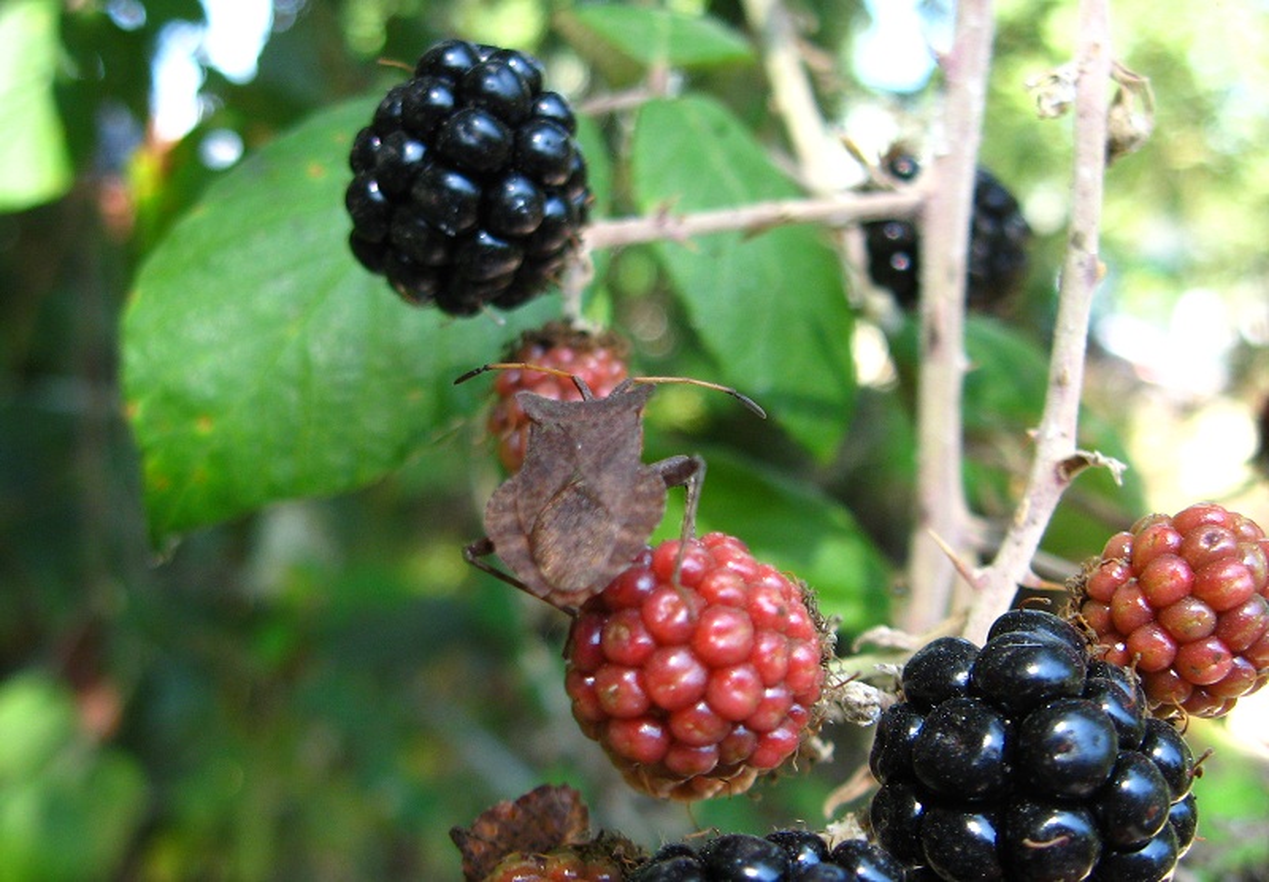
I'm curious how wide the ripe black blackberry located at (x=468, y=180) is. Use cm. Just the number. 1.6
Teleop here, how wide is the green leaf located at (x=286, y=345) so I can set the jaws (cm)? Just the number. 3.6
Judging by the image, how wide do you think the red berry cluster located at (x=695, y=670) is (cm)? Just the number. 1.4
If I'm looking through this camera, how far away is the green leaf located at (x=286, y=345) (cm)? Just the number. 13.2
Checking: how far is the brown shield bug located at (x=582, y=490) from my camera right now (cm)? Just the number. 9.4
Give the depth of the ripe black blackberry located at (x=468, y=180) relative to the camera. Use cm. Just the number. 11.2
